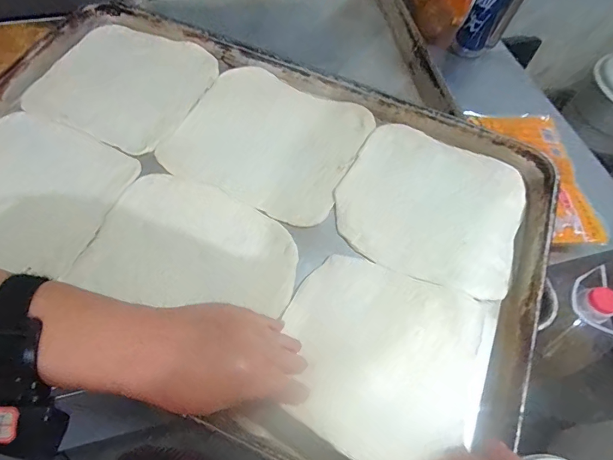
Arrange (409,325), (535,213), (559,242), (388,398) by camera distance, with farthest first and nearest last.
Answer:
(559,242) → (535,213) → (409,325) → (388,398)

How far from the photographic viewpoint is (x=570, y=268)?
0.930m

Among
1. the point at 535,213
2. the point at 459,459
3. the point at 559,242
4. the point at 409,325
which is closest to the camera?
the point at 459,459

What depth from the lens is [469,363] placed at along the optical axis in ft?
1.173

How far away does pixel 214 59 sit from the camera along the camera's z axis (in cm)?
52.1

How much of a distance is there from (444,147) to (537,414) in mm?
1265

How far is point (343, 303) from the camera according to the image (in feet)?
1.228

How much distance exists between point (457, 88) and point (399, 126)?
48.6 cm

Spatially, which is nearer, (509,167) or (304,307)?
(304,307)

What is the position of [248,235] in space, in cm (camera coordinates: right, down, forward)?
(-5.9, 0.6, 39.2)

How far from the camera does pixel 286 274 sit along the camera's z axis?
0.378 metres

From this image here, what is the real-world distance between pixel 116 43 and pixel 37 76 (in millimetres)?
109

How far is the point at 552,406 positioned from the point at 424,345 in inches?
51.65

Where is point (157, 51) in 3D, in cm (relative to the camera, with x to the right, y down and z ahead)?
(-19.3, -22.8, 52.0)

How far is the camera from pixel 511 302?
399 mm

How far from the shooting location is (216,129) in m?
0.463

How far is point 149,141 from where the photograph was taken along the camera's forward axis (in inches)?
17.34

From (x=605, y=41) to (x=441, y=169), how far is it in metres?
1.551

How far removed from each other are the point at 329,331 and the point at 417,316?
3.26 inches

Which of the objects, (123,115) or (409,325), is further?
(123,115)

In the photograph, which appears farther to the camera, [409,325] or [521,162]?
[521,162]

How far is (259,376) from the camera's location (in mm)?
255

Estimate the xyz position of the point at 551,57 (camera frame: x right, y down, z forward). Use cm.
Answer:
(85.2, -59.9, 159.7)
